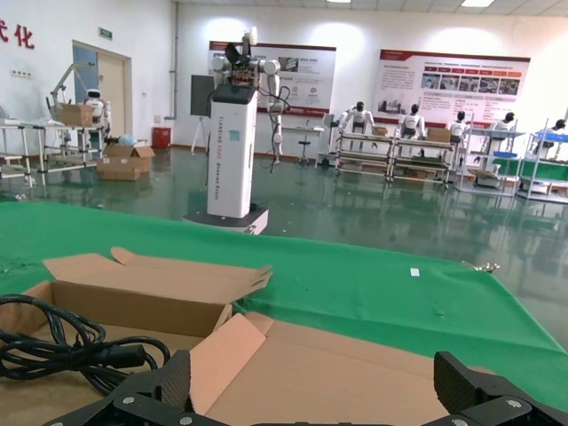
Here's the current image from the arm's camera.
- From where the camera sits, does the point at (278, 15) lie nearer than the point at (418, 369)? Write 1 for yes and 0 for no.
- 0
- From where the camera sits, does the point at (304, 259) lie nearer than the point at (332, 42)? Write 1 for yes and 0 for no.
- 1
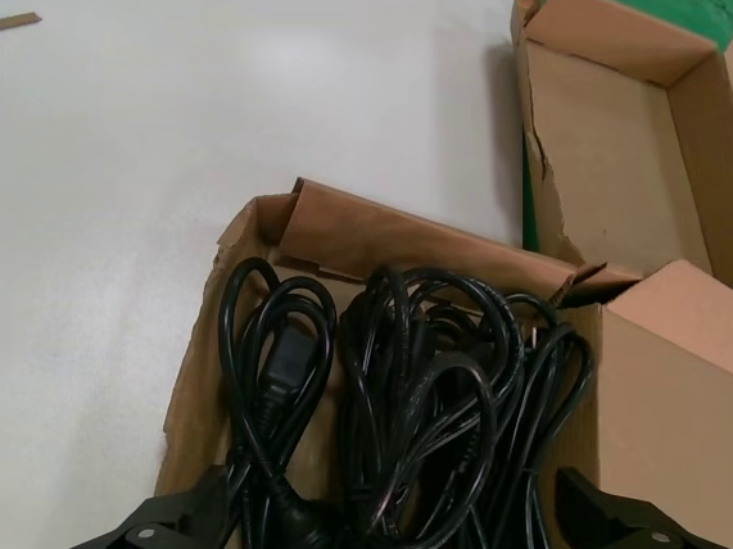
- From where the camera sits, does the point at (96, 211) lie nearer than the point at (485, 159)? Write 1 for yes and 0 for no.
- 1
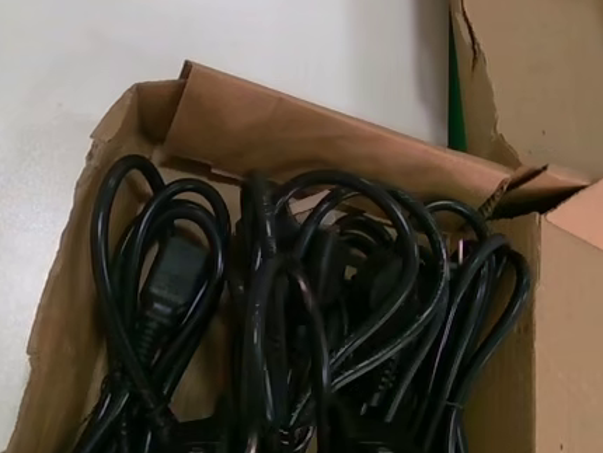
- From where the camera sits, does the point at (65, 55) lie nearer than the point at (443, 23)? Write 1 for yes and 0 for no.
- 1
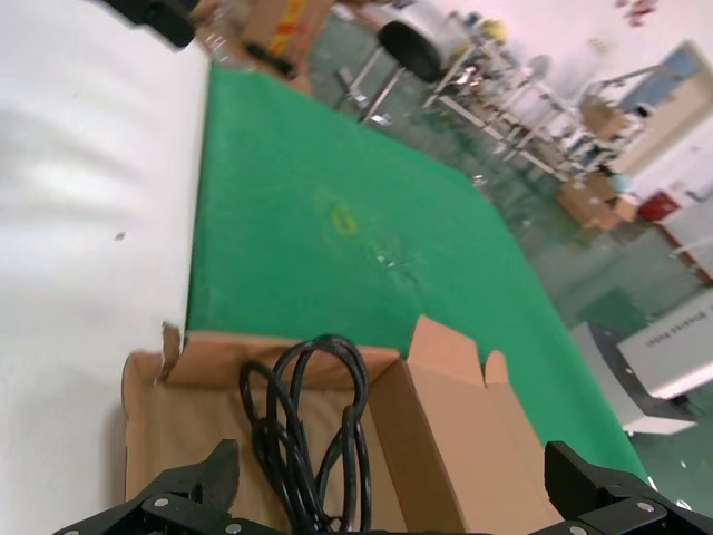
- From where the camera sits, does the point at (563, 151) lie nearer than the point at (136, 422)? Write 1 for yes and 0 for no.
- 0
